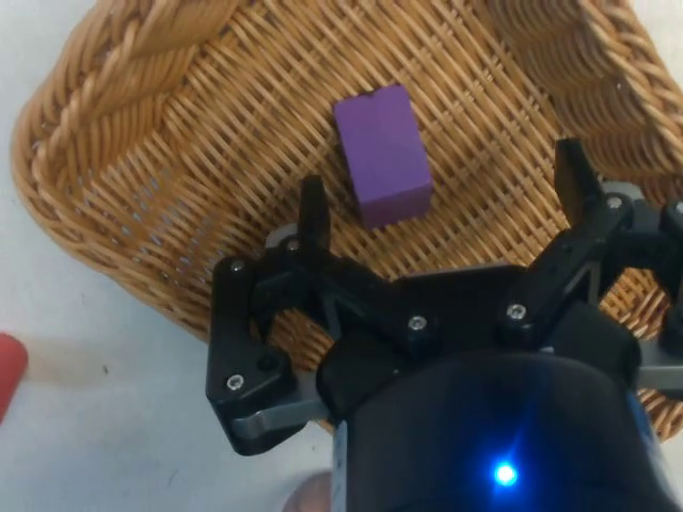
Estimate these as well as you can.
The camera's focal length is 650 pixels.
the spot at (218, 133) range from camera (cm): 27
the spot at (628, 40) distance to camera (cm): 22
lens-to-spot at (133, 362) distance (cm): 33
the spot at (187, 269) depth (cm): 26
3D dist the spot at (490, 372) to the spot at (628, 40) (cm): 16
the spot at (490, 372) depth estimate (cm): 12
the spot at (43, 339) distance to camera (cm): 32
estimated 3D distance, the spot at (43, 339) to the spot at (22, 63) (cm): 13
